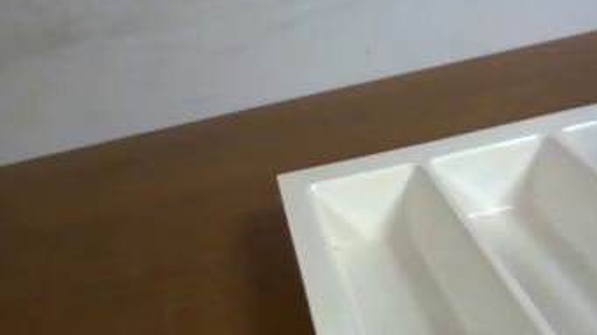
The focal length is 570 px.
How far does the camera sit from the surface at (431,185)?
365 mm
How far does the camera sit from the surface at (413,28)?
607 mm
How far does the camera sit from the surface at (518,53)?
619 mm
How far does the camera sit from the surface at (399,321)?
328 mm
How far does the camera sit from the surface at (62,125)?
588 mm
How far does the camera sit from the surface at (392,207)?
384 mm
